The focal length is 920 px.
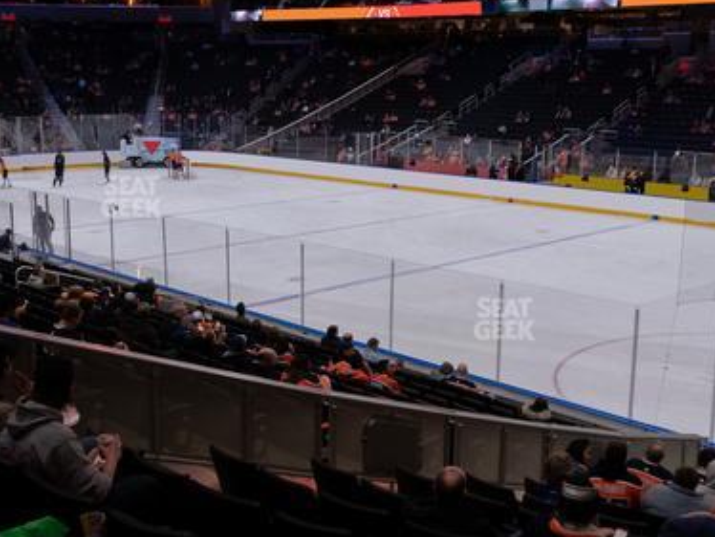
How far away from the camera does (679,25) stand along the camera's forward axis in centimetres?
3924

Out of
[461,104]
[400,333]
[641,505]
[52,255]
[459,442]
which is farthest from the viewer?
[461,104]

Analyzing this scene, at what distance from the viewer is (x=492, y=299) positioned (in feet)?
48.5

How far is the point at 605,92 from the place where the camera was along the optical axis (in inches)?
1373

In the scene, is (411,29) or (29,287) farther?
(411,29)

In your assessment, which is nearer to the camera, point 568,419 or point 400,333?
point 568,419

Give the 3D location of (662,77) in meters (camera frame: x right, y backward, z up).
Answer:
(11.56, -35.17, 7.27)

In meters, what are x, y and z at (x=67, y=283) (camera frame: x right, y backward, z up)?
(-4.25, -13.34, -0.22)

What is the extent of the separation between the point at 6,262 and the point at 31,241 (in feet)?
19.7

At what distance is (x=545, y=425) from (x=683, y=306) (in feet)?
16.2

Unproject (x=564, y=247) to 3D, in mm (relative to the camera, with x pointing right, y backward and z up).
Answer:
(4744, -21296, 491)

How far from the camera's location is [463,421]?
7.43 m

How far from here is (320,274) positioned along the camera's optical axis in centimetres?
1749

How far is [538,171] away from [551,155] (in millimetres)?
638

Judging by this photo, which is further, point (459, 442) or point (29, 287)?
point (29, 287)

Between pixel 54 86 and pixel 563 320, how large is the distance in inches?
1550

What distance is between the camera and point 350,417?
6.85 metres

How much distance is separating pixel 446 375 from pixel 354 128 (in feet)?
97.8

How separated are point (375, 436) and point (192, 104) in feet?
137

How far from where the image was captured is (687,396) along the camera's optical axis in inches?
442

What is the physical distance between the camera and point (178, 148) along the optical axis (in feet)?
127

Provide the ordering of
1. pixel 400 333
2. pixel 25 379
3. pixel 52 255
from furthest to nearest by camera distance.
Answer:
pixel 52 255, pixel 400 333, pixel 25 379

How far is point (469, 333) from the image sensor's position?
13914 millimetres
